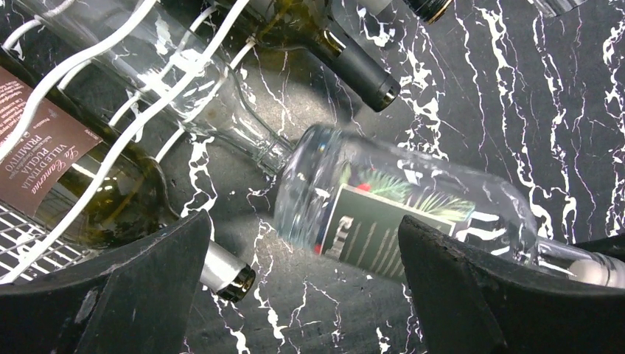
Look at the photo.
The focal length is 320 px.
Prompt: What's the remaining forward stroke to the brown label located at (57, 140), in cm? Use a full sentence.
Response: The brown label located at (57, 140) lies ahead of the gripper tips, along the gripper axis, by 4.5 centimetres.

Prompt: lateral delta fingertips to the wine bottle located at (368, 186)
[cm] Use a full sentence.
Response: The TCP must translate sideways to align with the wine bottle located at (368, 186), by 3.8 centimetres right.

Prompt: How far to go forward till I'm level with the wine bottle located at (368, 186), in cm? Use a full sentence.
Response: Projected onto the approach axis, the distance from the fingertips to the wine bottle located at (368, 186) comes to 3.4 centimetres.

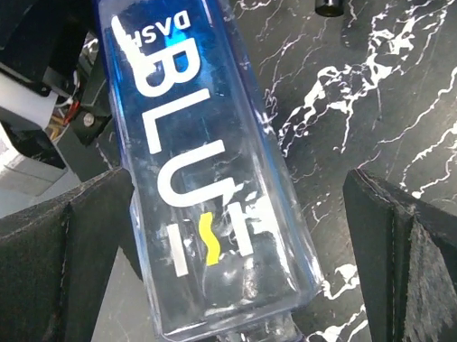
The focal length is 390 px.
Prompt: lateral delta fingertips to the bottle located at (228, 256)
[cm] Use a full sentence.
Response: The TCP must translate sideways to align with the bottle located at (228, 256), by 0.3 centimetres left.

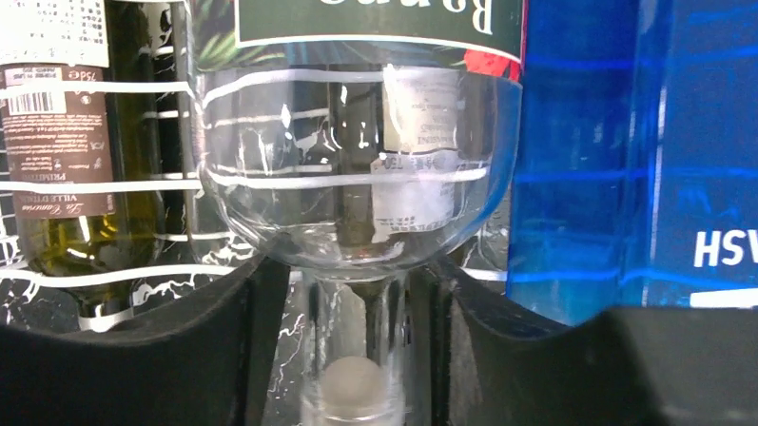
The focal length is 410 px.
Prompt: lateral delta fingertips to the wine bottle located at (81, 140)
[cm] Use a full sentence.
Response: The TCP must translate sideways to align with the wine bottle located at (81, 140), by 14.2 centimetres left.

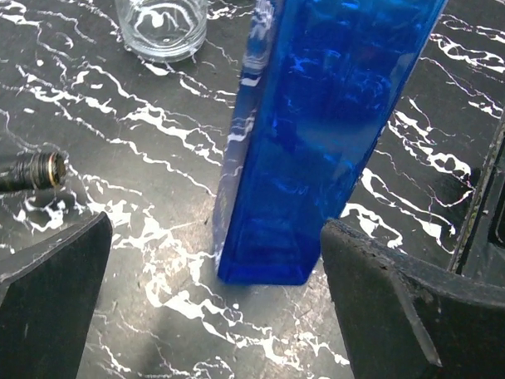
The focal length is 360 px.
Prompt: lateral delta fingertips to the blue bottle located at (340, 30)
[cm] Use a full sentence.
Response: The TCP must translate sideways to align with the blue bottle located at (340, 30), by 4.7 centimetres right.

